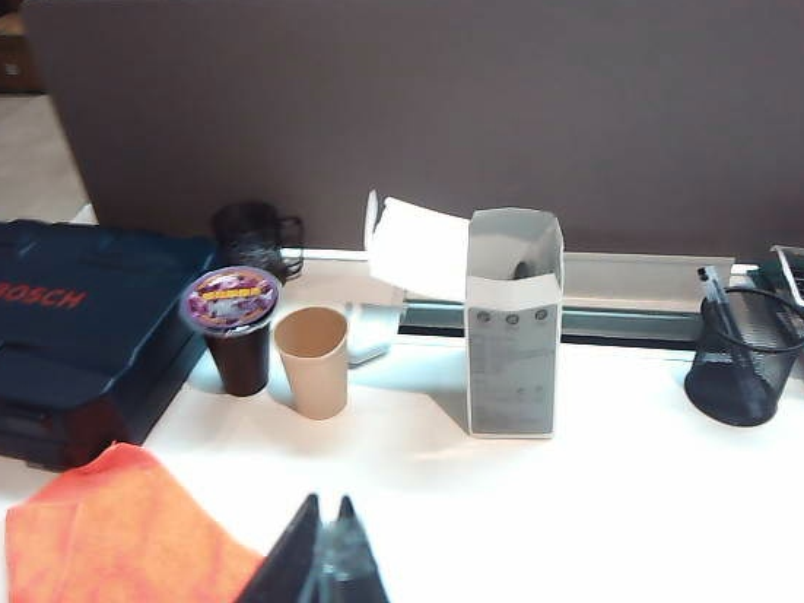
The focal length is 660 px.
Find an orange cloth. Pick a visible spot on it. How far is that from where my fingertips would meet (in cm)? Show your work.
Where the fingertips would meet: at (327, 520), depth ≈ 9.5 cm
Orange cloth: at (124, 530), depth ≈ 56.1 cm
Forward = object depth - fingertip depth = 56.1 - 9.5 = 46.6 cm
Right of the fingertips ≈ -21.6 cm
Down from the fingertips ≈ 19.5 cm
Distance = √(forward² + right² + down²) = √(46.6² + (-21.6)² + 19.5²) = 54.9 cm
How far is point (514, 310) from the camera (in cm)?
53.0
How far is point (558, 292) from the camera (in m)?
0.523
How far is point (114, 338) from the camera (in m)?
0.644
